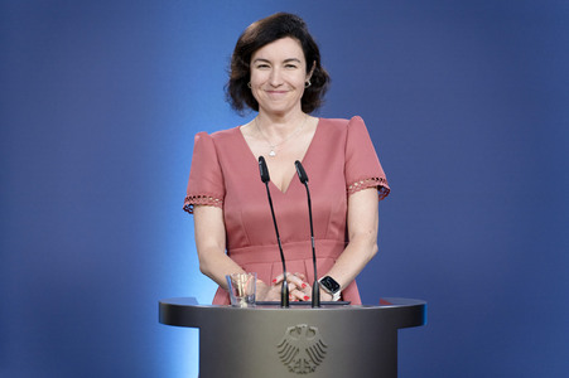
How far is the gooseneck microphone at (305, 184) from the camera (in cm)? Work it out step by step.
Edge pixels: (300, 161), (317, 306)
Physical size parallel to the image plane ≈ 32.0 cm
Size in pixels = √((317 - 300)² + (306 - 161)²) = 146 px
Focal length ≈ 2360 px
Distance = focal length · physical size / size in pixels = 2360 · 32.0 / 146 = 517.3 cm
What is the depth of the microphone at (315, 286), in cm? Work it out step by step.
Edge pixels: (300, 161), (318, 307)
Physical size parallel to the image plane ≈ 32.0 cm
Size in pixels = √((318 - 300)² + (307 - 161)²) = 147 px
Distance = focal length · physical size / size in pixels = 2360 · 32.0 / 147 = 513.7 cm
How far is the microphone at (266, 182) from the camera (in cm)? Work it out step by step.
Edge pixels: (262, 156), (286, 307)
Physical size parallel to the image plane ≈ 33.2 cm
Size in pixels = √((286 - 262)² + (307 - 156)²) = 153 px
Distance = focal length · physical size / size in pixels = 2360 · 33.2 / 153 = 512.1 cm
